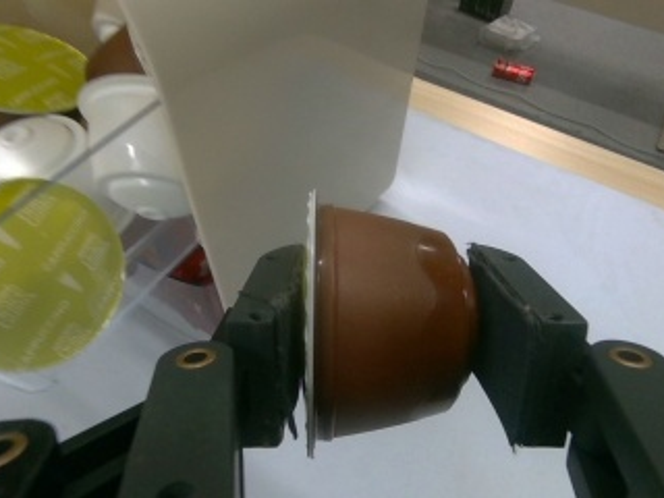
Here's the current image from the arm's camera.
the surface at (463, 430) depth (cm):
22.9
distance to the surface at (370, 438) minus distance to the surface at (235, 277) (cm):
3.8
the foil lid seen at (312, 330) depth value (cm):
7.9
the surface at (436, 243) depth (cm):
9.4
the surface at (503, 397) range from camera (cm):
7.9
